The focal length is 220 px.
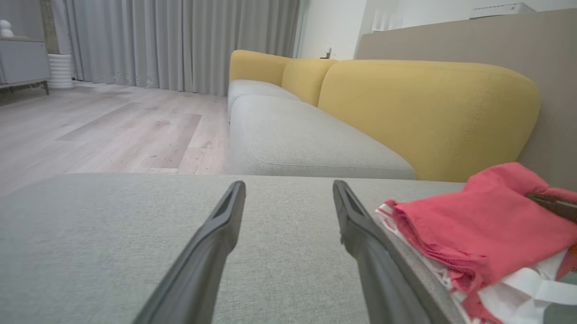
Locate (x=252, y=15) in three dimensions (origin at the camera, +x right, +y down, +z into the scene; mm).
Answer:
(-494, -2148, 2977)

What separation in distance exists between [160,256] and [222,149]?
1275mm

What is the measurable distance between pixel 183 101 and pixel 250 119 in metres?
2.060

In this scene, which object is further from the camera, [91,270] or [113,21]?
[113,21]

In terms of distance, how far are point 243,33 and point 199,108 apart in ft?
4.792

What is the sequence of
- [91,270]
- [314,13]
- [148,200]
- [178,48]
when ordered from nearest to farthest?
1. [91,270]
2. [148,200]
3. [314,13]
4. [178,48]

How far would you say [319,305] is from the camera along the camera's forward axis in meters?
0.180

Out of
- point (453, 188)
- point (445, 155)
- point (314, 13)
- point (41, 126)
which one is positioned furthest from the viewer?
point (314, 13)

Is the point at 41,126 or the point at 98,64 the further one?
the point at 98,64

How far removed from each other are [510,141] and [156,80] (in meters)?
3.643

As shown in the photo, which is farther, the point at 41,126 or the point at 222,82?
the point at 222,82

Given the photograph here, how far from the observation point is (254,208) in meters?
0.291

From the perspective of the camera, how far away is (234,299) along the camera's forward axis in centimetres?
17.4

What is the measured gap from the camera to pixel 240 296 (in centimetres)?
17.7

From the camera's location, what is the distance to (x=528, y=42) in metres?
0.666

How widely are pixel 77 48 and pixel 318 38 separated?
2.981 m

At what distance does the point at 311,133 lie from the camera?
0.733 m

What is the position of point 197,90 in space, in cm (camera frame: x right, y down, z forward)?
(-132.3, -119.7, 320.0)

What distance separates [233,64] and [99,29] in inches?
71.34

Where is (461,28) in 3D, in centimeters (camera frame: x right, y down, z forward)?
(74.0, -61.7, 90.0)

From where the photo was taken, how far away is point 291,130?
72.7 cm

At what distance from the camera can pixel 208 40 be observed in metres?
2.973

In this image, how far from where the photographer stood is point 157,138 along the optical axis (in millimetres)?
1417
